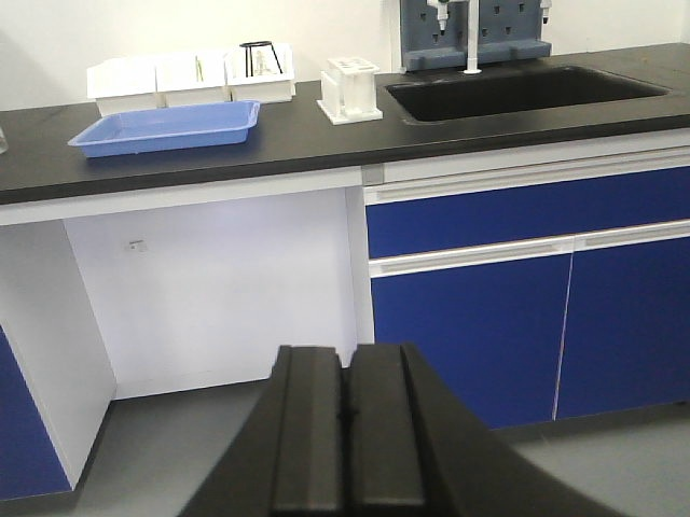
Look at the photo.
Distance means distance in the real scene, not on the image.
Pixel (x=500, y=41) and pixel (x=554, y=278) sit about 79.6 centimeters from each other.
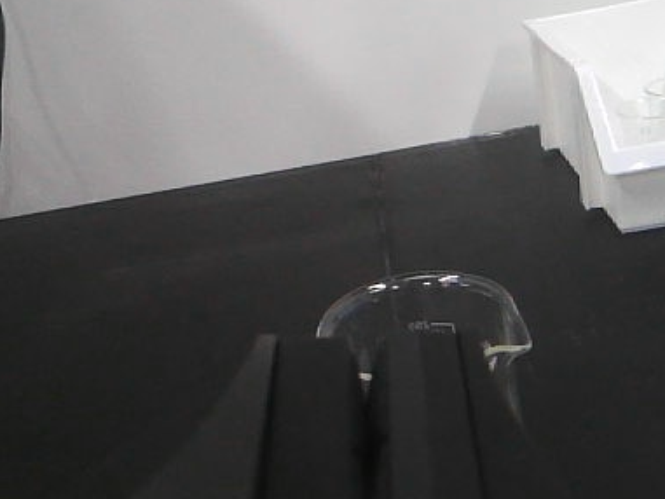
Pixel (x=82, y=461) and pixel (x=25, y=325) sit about 19.7 centimeters from each other.
